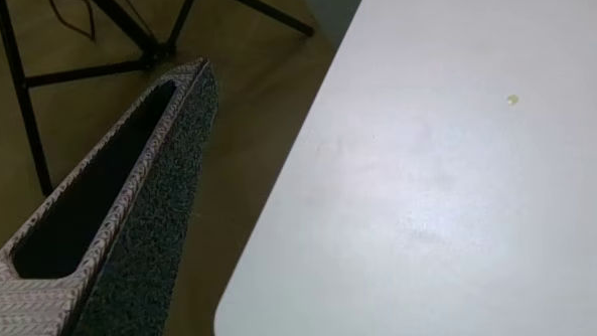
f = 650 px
In this picture, how far from the camera is the spot at (112, 112), in feet? Roughly is fine. 6 feet
What's the camera's distance to the spot at (290, 1), in feet? Roughly is fine. 6 feet
Measure the straight-line distance from the spot at (290, 1) to the spot at (348, 164). (in feet) Roughly is fine. 4 feet
How far off is the spot at (57, 3) from whoever took this picture, in feet? Roughly is fine. 7 feet
Work out how far the spot at (284, 61) is from the spot at (42, 254). (in feet) Roughly is fine. 5 feet
does the camera sit more than 0.11 feet from the spot at (0, 302)
(yes/no) yes
Which is farther out, the spot at (42, 254) or the spot at (348, 164)? the spot at (348, 164)
